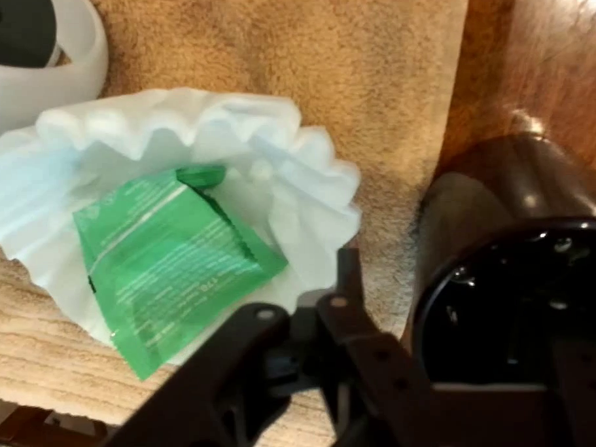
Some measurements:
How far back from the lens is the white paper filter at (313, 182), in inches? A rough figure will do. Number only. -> 8
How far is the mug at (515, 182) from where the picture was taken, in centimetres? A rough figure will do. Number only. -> 15
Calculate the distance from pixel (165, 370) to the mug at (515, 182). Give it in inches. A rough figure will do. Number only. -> 9
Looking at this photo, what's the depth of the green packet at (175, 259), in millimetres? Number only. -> 220
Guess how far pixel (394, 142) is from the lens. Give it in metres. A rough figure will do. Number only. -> 0.21
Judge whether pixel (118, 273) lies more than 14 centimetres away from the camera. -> yes
